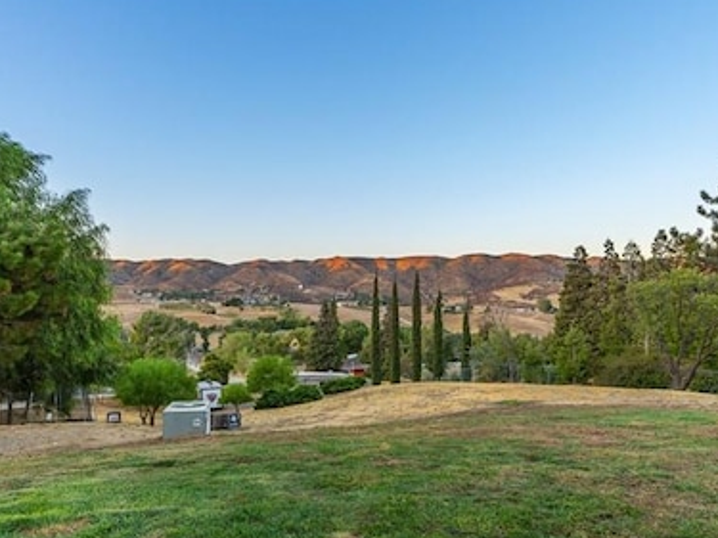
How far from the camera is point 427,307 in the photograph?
3542cm

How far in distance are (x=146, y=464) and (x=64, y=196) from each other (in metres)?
10.5

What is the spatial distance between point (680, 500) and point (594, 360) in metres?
20.0

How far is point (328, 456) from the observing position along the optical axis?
18.1ft

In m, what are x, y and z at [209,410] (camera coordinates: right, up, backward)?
(-2.69, -2.57, -10.33)

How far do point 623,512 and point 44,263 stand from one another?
10.4m

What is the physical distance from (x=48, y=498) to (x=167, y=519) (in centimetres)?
126

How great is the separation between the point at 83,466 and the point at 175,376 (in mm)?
11654

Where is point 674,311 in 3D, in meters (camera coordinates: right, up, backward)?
(9.09, -1.25, -16.93)

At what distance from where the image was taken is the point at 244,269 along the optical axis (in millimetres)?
61690

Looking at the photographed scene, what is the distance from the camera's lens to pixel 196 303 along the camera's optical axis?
51953 millimetres

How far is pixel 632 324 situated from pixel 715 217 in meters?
10.6

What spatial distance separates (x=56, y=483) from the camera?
4.68 meters

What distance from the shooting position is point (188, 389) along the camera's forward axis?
17.3 m

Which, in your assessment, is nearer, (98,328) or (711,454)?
(711,454)

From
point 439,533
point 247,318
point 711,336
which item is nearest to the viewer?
point 439,533

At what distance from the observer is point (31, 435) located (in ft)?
29.2

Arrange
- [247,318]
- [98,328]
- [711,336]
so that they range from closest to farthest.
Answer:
[98,328] → [711,336] → [247,318]

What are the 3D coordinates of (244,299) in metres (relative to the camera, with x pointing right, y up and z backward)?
(-11.10, -3.06, -55.84)

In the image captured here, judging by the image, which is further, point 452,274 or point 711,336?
point 452,274

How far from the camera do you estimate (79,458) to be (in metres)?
6.21

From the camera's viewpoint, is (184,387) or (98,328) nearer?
(98,328)

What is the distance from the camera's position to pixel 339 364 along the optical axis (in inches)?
1396
